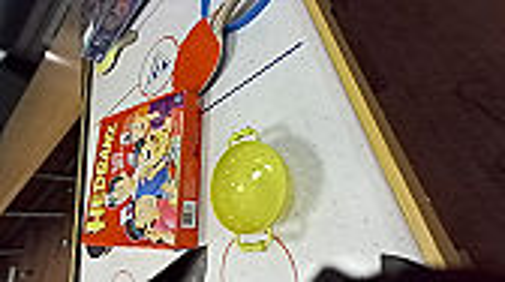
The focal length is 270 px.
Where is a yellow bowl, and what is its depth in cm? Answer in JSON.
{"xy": [250, 187], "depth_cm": 36.9}
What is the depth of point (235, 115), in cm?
43.9
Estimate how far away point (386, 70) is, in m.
1.033
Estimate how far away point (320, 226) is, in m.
0.307
